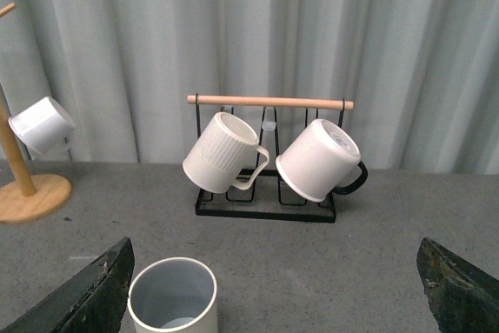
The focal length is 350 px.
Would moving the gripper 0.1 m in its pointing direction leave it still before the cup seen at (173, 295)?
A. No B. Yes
B. Yes
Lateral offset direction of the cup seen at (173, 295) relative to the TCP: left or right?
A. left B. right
A. left
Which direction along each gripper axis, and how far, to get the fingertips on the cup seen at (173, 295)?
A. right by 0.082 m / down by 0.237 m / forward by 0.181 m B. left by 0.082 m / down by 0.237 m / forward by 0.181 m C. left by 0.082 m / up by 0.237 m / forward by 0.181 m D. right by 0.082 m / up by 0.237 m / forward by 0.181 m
B. left by 0.082 m / down by 0.237 m / forward by 0.181 m
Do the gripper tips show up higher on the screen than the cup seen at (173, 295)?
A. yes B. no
A. yes
